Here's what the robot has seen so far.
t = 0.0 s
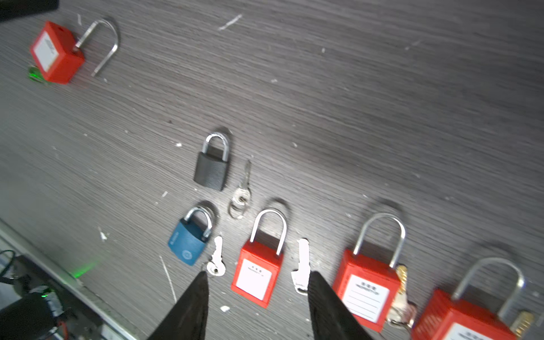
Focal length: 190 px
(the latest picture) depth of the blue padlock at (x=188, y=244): 7.8 inches
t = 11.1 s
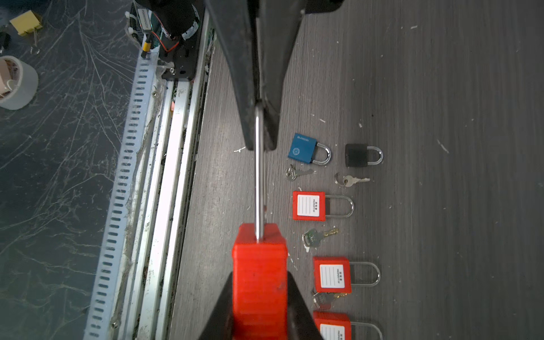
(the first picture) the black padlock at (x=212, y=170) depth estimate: 7.1 inches
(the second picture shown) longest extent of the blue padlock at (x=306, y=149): 2.5 inches
